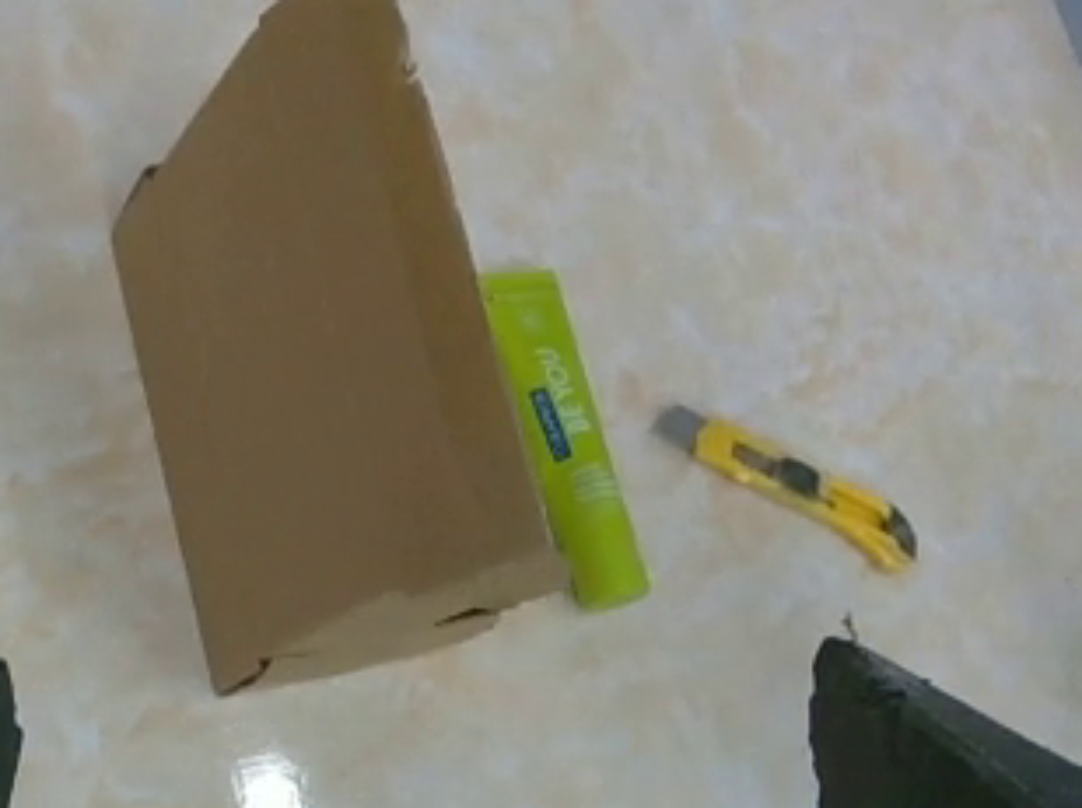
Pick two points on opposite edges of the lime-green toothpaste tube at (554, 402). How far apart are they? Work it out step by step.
Actual size ≈ 15.0 cm
Opposite edges: (515, 270), (614, 605)
Size in pixels = √((614 − 515)² + (605 − 270)²) = 349 px
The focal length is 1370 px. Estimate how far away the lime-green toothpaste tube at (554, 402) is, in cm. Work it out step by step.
Distance = focal length × actual size ÷ size in pixels = 1370 × 15.0 ÷ 349 = 58.9 cm
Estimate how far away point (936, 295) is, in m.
0.72
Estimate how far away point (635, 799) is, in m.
0.55
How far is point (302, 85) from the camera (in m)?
0.39
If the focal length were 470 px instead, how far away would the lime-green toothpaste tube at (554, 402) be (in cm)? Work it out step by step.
Distance = focal length × actual size ÷ size in pixels = 470 × 15.0 ÷ 349 = 20.2 cm
